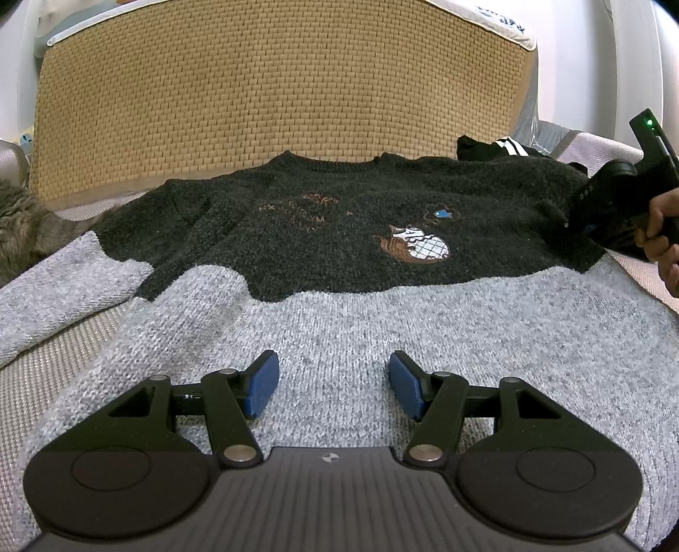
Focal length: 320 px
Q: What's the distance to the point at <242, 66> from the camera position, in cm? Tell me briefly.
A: About 41.6 centimeters from the camera.
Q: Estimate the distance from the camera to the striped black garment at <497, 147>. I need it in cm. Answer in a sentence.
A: That's 50.7 centimeters.
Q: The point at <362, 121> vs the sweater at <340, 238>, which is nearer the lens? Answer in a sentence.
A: The sweater at <340, 238> is nearer.
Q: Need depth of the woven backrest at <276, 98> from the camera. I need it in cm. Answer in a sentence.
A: The woven backrest at <276, 98> sits about 44.8 centimeters away.
